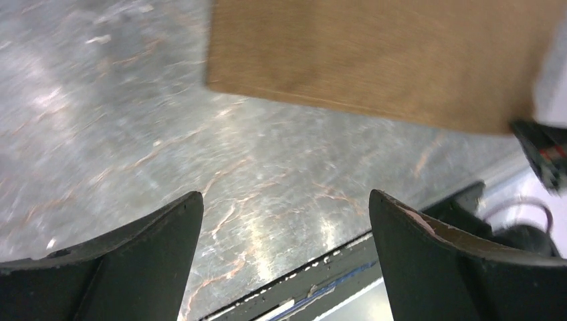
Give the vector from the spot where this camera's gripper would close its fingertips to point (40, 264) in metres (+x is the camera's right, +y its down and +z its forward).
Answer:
(-0.051, 0.003, -0.089)

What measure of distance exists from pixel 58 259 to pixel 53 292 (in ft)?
0.06

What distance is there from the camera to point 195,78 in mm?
210

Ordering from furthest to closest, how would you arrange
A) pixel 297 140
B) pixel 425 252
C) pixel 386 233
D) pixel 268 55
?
pixel 297 140
pixel 268 55
pixel 386 233
pixel 425 252

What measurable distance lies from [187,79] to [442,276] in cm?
19.5

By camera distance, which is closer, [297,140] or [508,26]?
[297,140]

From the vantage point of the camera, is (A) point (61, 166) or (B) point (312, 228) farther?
(B) point (312, 228)

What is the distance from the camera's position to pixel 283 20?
222 mm

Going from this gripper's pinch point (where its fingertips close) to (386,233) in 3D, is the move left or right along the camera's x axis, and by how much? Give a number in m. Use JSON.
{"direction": "right", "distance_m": 0.043}

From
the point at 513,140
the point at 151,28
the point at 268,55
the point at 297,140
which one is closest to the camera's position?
the point at 151,28

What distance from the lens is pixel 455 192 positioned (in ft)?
1.57

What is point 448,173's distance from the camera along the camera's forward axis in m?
0.44

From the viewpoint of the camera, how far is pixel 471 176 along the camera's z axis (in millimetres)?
481

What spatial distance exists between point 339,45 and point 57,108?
21.6cm

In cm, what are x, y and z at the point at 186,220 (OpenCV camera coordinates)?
(-4.4, 2.5, 12.4)

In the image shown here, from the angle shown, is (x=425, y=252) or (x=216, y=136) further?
(x=216, y=136)

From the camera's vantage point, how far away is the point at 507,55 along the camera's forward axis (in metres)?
0.38

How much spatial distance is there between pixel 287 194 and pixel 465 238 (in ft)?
0.73

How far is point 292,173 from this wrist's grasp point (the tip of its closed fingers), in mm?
143

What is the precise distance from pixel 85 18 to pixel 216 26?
0.08 meters

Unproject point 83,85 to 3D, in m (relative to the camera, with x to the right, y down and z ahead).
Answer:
(-0.129, -0.048, 0.180)

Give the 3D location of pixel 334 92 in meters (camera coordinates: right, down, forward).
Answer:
(0.044, -0.065, 0.273)

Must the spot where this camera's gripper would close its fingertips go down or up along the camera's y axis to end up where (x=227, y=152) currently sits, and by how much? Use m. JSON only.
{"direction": "up", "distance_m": 0.026}

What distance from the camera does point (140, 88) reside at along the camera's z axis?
0.20 metres

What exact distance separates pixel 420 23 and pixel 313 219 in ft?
0.77

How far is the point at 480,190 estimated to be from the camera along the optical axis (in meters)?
0.51

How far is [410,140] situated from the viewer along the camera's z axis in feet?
1.19
